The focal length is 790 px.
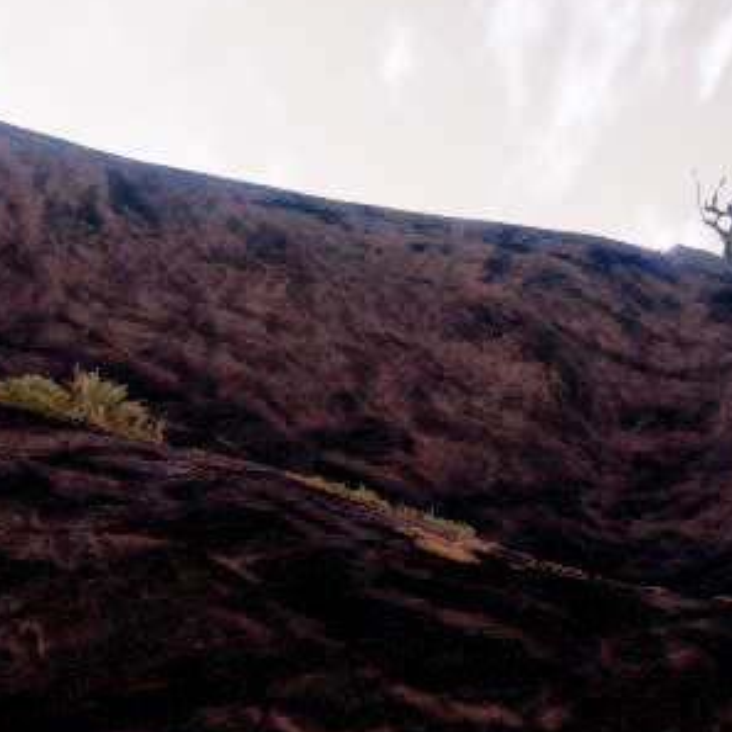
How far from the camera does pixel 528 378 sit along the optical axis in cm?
922

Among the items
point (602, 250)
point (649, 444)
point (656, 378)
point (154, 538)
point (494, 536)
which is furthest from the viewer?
point (602, 250)

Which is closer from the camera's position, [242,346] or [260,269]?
[242,346]

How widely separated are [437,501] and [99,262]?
15.2ft

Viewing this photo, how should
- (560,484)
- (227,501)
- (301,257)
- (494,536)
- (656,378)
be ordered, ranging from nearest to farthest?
(227,501)
(494,536)
(560,484)
(656,378)
(301,257)

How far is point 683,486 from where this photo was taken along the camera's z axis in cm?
795

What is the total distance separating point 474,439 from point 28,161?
5743 mm

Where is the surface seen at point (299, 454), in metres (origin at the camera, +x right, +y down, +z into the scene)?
(-0.57, 0.86, 7.57)

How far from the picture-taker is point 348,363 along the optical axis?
29.8ft

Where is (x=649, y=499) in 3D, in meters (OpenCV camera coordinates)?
(3.01, 1.38, 7.91)

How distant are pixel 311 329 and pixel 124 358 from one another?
6.73 ft

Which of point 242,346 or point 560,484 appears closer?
point 560,484

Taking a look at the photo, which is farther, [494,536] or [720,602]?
[494,536]

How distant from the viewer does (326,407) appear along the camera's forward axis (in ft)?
27.4

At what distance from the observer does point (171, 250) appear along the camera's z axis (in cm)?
1001

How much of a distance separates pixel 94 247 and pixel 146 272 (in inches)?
21.6

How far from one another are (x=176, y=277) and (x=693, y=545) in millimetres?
6364

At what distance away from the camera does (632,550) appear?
7092mm

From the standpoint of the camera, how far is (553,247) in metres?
11.3

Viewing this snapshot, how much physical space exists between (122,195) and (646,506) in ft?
22.6

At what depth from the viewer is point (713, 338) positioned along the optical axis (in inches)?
402

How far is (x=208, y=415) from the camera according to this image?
7854 mm

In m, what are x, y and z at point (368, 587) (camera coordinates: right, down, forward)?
(0.02, 1.14, 4.00)
